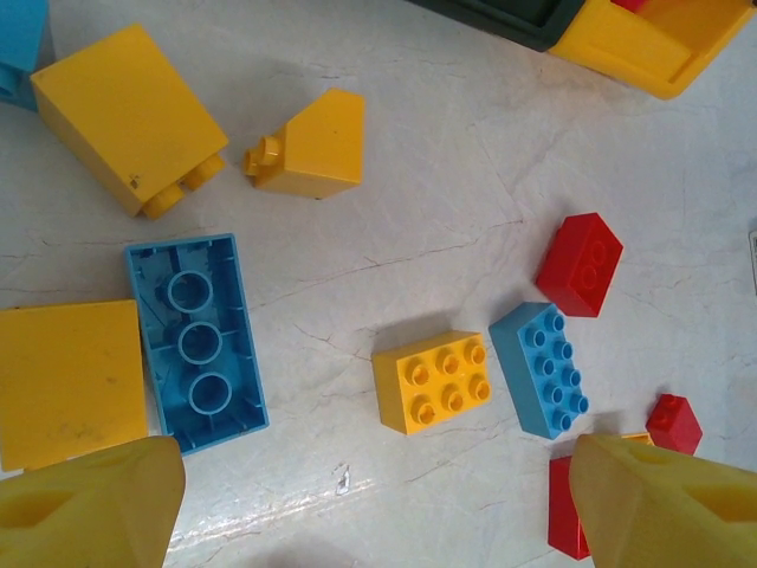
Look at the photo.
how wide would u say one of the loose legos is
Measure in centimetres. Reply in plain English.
Probably around 3.5 cm.
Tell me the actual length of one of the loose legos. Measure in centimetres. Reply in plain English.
About 5.1 cm.
